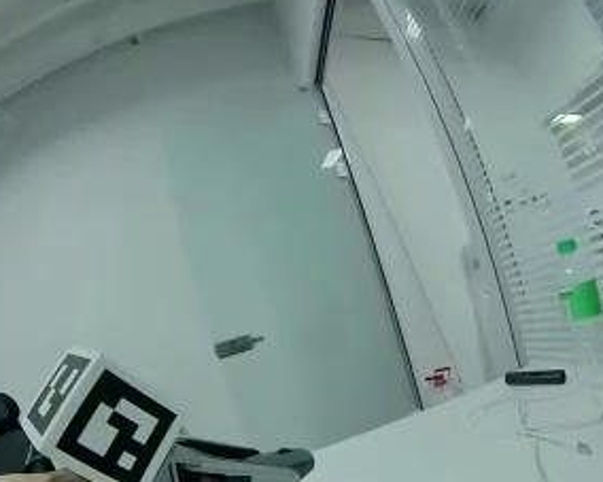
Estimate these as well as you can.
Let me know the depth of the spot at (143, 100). about 1.93m
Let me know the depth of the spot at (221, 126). about 1.85m
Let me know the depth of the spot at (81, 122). about 1.92m
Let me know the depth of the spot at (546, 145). about 0.54m
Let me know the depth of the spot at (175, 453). about 0.18m
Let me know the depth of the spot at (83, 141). about 1.86m
